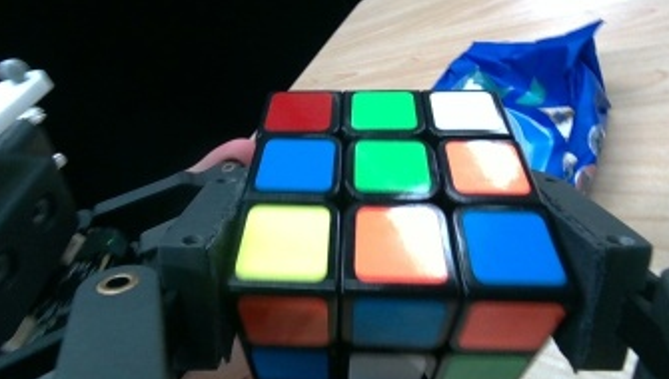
At what distance from the camera does the bag at (536, 94) appear, in cm? A rough figure will do. Reply in plain English.
The depth of the bag at (536, 94) is 26 centimetres.

At what distance from the camera does the cube at (388, 194) appear, in cm? A rough figure will do. Reply in plain English.
The cube at (388, 194) has a depth from the camera of 8 centimetres.

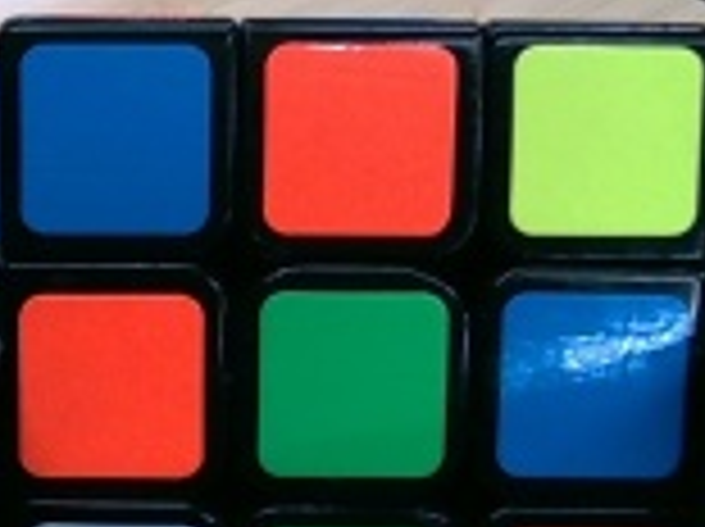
At what distance from the camera does the cube at (352, 365) appear, in cm? A rough figure will do. Reply in plain English.
The depth of the cube at (352, 365) is 9 centimetres.

At what distance from the camera does point (625, 429) appear, in cm? A rough figure will do. Reply in plain English.
Point (625, 429) has a depth from the camera of 9 centimetres.

